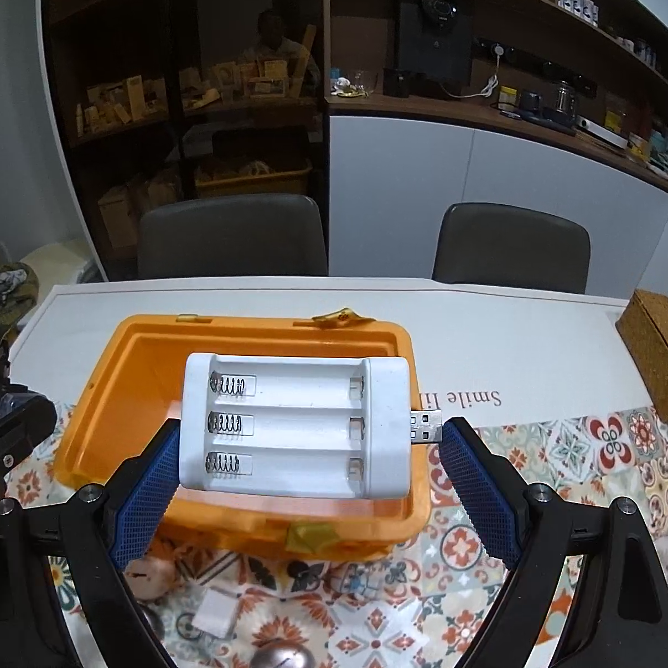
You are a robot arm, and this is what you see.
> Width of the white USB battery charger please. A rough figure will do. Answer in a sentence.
Edge to edge, the white USB battery charger spans 47 millimetres.
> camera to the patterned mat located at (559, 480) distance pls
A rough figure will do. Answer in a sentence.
The camera sees the patterned mat at a depth of 321 millimetres.
